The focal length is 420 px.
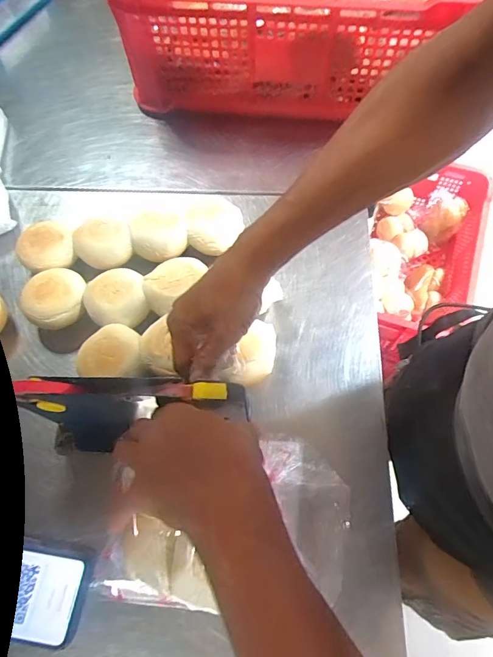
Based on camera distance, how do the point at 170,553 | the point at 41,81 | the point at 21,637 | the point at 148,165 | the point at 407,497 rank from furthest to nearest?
the point at 41,81 > the point at 148,165 > the point at 407,497 > the point at 21,637 > the point at 170,553

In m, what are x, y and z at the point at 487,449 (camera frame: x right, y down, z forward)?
(0.180, 0.091, 0.312)

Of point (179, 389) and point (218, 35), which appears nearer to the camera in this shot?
point (179, 389)

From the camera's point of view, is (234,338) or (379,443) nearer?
(234,338)

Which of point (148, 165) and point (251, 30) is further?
point (148, 165)

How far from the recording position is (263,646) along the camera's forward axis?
19.5 cm

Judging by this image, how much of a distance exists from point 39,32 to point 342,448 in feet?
2.820

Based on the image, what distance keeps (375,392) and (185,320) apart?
0.261 m

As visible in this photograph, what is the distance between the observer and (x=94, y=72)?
729mm

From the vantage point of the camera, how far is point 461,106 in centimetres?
28.4

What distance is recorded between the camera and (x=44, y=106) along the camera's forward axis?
2.269 feet

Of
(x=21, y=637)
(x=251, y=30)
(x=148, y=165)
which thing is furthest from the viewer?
(x=148, y=165)

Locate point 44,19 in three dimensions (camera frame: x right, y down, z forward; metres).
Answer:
(-0.367, -0.561, 0.758)

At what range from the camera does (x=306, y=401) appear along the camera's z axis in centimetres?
48.7

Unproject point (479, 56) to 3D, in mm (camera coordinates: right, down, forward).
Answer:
(151, -176, 270)

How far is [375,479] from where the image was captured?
456 millimetres

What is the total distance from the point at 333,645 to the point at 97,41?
921mm

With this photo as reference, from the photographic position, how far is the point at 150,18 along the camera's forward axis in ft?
1.788

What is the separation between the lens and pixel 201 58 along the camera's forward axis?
0.595 metres

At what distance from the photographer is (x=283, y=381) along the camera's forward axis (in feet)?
1.632

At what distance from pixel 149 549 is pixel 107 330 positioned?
24.1cm

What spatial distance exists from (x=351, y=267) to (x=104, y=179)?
1.252ft

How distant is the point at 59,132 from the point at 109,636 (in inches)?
26.94
